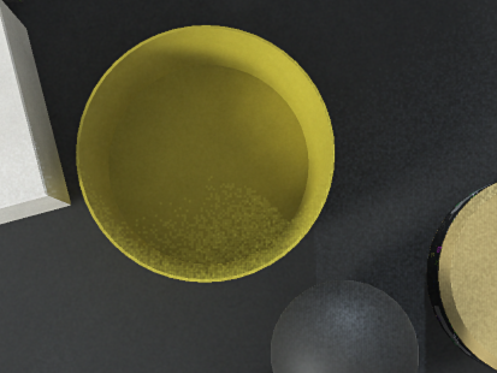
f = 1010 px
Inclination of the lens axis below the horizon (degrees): 85
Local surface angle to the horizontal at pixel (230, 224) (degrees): 0
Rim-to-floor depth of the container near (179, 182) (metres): 0.044
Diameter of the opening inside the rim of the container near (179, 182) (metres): 0.101
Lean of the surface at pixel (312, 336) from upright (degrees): 54
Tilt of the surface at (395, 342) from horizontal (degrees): 38
